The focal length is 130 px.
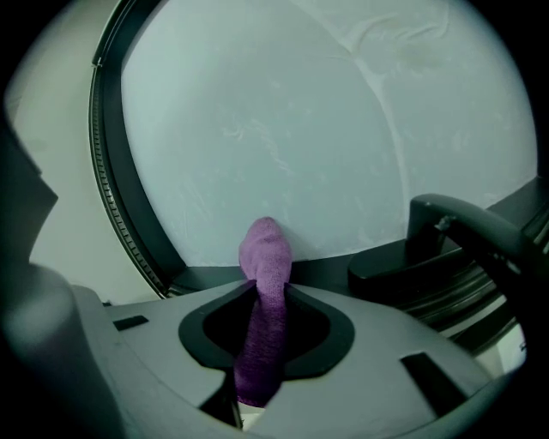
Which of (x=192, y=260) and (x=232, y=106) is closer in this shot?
(x=232, y=106)

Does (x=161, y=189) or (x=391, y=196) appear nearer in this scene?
(x=391, y=196)

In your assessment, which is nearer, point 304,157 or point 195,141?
point 304,157

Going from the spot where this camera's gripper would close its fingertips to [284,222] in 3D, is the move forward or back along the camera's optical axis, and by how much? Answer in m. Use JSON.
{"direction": "forward", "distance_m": 0.027}

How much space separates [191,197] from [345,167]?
0.631 feet

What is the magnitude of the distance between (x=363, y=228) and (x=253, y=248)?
10.8 centimetres

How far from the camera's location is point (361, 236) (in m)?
0.111

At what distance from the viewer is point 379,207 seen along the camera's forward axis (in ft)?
0.311

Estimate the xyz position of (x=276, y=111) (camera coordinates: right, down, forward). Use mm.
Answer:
(1, -89, 91)

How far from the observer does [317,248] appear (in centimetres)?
13.4

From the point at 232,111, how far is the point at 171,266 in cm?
31.9

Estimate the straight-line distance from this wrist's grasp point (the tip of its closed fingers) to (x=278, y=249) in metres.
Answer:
0.028

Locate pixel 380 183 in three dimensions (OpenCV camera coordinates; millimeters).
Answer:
(86, -29, 87)

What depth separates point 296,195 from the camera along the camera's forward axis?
0.117 meters

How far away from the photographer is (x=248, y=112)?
97 mm

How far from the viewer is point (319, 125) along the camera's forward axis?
8.6 cm

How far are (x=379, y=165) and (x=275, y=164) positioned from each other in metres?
0.087

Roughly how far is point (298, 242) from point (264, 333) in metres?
0.093

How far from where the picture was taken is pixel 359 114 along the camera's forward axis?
7.2 centimetres

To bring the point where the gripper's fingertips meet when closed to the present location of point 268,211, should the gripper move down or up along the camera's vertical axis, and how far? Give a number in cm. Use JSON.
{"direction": "up", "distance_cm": 6.0}

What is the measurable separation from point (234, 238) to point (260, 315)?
0.105 meters

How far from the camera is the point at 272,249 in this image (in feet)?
0.381

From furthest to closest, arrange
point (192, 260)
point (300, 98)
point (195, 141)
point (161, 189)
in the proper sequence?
1. point (192, 260)
2. point (161, 189)
3. point (195, 141)
4. point (300, 98)

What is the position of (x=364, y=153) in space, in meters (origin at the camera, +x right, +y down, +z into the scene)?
(0.070, -0.051, 0.083)

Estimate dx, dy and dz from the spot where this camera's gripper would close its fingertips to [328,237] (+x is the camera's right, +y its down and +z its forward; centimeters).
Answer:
(6.1, -3.4, 1.7)

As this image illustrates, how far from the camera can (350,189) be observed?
99 millimetres

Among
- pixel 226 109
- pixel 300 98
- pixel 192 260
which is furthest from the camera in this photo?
pixel 192 260
